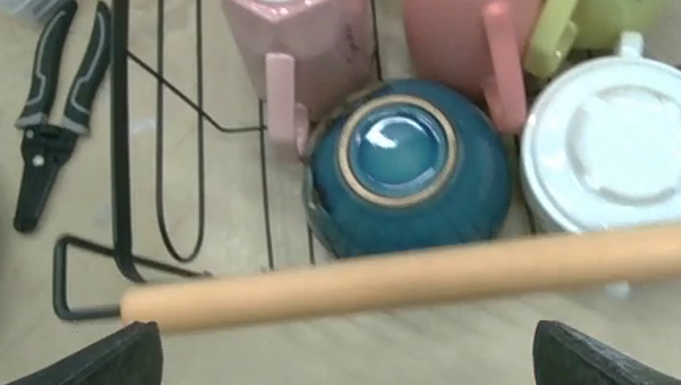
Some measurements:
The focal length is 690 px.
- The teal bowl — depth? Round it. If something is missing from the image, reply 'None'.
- 35 cm
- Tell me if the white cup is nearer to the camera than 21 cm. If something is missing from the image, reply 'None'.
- Nope
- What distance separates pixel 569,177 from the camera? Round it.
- 35 cm
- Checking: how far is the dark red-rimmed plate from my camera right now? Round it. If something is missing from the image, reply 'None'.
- None
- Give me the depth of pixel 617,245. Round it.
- 22 cm
